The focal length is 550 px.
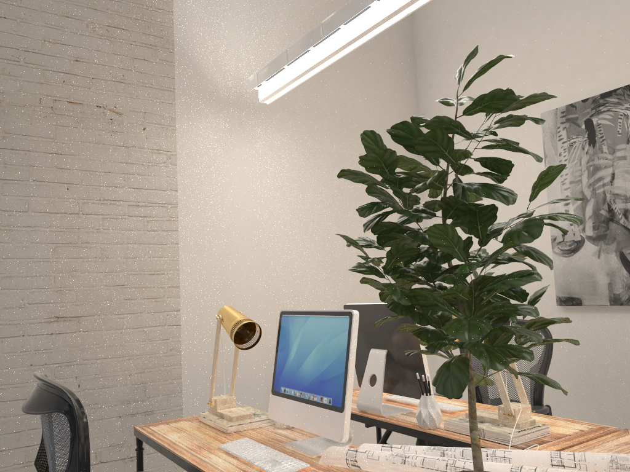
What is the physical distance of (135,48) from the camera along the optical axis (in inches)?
122

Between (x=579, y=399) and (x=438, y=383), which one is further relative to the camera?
(x=579, y=399)

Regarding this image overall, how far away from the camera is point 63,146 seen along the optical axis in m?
2.83

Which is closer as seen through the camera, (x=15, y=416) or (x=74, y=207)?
(x=15, y=416)

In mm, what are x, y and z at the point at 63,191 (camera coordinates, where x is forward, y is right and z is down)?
(2806, -1293, -273)

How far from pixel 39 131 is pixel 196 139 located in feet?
2.77

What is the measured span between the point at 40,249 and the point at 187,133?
105 cm

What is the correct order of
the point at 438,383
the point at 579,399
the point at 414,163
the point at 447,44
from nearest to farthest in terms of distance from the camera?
1. the point at 438,383
2. the point at 414,163
3. the point at 579,399
4. the point at 447,44

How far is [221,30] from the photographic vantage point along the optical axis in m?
3.41

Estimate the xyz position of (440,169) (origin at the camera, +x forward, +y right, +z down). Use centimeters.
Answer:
(411, 94, -57)

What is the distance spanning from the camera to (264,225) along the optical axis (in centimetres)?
344

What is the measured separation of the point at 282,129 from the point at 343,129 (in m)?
0.51

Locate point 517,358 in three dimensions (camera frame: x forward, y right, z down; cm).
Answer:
(105, 39, 22)

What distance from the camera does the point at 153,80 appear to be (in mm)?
3129

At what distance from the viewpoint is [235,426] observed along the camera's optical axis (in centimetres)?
219

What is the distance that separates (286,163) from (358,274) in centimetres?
92

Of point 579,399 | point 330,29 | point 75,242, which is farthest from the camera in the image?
point 579,399

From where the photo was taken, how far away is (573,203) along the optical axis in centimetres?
318

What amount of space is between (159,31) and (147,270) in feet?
4.58

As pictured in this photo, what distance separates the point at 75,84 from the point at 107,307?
3.92 feet

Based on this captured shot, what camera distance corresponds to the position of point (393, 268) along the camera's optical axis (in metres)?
1.17

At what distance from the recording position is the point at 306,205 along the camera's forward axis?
11.9 ft
